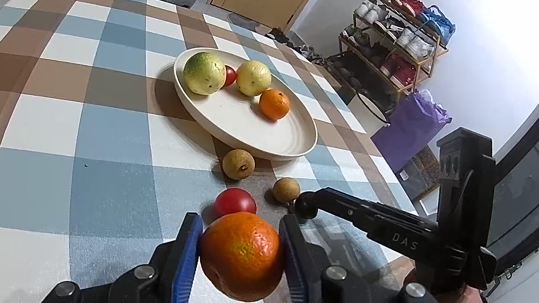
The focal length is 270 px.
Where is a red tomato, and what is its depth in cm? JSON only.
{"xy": [234, 200], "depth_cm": 19.8}
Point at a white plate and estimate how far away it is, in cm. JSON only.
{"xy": [231, 116], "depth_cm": 31.4}
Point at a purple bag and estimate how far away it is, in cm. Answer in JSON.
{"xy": [417, 118], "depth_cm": 123.9}
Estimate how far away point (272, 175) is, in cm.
28.3
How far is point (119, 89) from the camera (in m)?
0.255
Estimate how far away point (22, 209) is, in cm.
13.1
